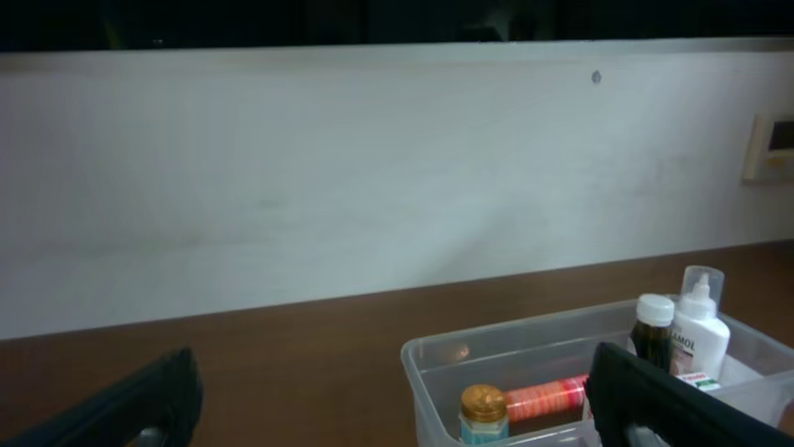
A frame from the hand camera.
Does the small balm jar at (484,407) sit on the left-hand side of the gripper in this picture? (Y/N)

N

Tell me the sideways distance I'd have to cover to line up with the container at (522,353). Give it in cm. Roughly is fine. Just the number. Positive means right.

12

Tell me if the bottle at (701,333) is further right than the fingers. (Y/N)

Y

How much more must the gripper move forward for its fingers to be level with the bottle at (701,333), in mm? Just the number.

222

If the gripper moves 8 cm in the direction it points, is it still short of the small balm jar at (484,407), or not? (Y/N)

Y

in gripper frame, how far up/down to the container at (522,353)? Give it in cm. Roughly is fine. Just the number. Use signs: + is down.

22

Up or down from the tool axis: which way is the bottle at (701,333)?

down

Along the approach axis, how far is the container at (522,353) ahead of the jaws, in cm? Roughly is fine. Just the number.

23

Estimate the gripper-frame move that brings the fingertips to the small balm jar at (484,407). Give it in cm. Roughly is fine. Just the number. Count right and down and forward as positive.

(8, 23, 17)

